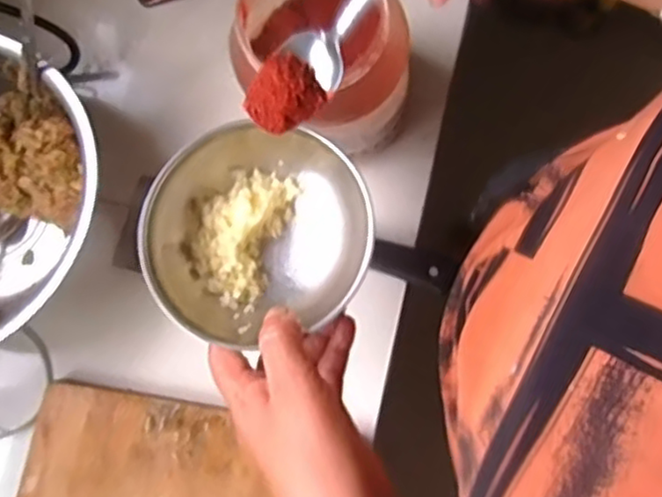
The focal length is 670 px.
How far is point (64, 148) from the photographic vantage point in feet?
1.788

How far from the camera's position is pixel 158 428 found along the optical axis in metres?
0.562

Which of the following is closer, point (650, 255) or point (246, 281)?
point (650, 255)

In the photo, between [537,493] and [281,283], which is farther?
[281,283]

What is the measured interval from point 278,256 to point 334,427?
13.2 centimetres

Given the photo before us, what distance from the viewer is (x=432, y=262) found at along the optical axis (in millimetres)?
546

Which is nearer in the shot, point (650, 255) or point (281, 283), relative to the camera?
point (650, 255)

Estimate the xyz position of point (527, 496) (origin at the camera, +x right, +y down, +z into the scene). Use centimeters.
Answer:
(6.8, 8.3, 23.9)

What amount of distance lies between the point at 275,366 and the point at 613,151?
207 mm

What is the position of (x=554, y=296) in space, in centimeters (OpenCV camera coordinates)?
(9.4, 2.0, 27.9)

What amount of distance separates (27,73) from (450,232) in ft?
2.479

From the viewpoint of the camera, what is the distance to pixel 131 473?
563 mm

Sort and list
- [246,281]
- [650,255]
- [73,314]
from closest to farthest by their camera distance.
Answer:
[650,255], [246,281], [73,314]

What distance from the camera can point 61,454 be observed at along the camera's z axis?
571 mm

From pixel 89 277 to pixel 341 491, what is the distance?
13.07 inches

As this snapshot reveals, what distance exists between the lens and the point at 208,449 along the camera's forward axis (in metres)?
0.560

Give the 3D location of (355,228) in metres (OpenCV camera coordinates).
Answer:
(0.017, -0.015, 0.444)

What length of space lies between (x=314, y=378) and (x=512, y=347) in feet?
0.375

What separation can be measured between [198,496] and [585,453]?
1.293 feet

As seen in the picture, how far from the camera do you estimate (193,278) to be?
17.42 inches

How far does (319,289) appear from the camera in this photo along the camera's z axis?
0.441 m

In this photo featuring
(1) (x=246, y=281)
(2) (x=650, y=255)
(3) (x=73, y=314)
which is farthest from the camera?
(3) (x=73, y=314)

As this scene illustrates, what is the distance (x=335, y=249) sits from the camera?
44.7 centimetres
